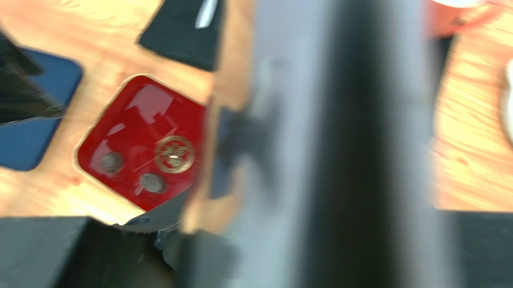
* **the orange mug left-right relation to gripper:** Right.
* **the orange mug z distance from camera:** 0.332 m.
